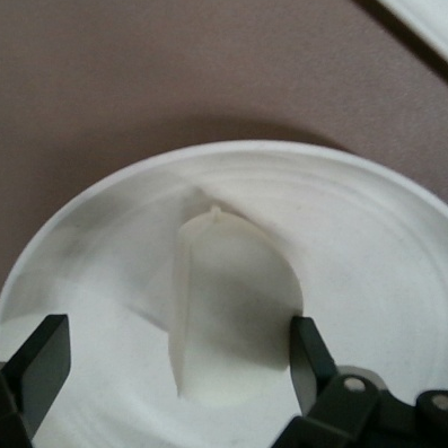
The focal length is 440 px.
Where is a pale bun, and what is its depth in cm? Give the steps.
Location: (231, 314)
Opposite edges: (229, 406), (243, 219)
Size in the image = √((243 - 229)² + (406 - 219)²) = 188 px
Actual size ≈ 6.7 cm
Depth = focal length · actual size / size in the image = 440 · 6.7 / 188 = 15.7 cm
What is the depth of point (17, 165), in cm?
16.5
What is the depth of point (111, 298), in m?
0.177
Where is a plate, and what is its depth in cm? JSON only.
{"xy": [407, 266], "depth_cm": 16.9}
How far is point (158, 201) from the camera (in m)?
0.162
